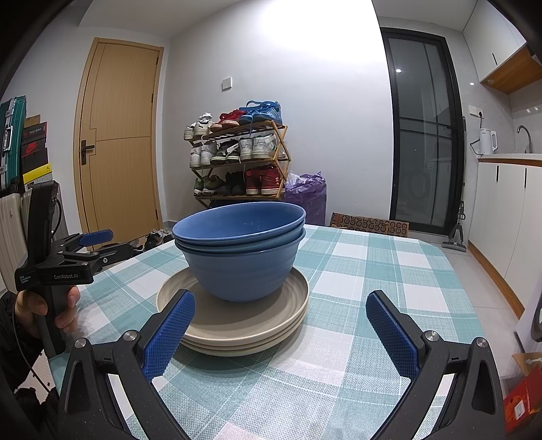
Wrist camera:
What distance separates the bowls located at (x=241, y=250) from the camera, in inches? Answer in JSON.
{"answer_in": 7.3}
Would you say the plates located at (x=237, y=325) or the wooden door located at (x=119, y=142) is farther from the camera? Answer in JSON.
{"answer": "wooden door"}
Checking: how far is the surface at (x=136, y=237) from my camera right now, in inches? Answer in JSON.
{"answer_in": 69.6}
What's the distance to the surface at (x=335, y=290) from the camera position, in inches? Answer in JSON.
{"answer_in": 12.3}
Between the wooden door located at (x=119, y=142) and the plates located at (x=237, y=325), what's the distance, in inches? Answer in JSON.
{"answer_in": 83.9}
